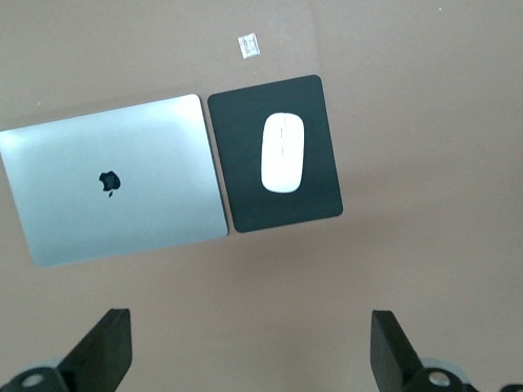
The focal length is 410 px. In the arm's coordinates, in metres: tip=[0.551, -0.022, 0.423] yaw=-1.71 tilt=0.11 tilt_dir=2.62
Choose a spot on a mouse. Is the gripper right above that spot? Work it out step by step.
Mouse: at (283, 151)
Spot straight below the gripper: (282, 152)
Offset right in the picture ≈ 0.001 m
Offset up in the picture ≈ 0.002 m
Picture right, in the arm's axes = (cos(yaw), sin(yaw)) = (cos(-1.71), sin(-1.71)) = (-0.139, -0.990)
Picture up, in the arm's axes = (-sin(yaw), cos(yaw)) = (0.990, -0.139)
Move = offset right × picture right + offset up × picture up = 0.001 × (-0.139, -0.990) + 0.002 × (0.990, -0.139) = (0.002, -0.001) m
Goal = tip + move = (0.551, -0.022) + (0.002, -0.001) = (0.553, -0.023) m
Length of the move = √(0.002² + (-0.001)²) = 0.002 m
Lined up (within 0.02 m)? 0.002 < 0.02, so yes
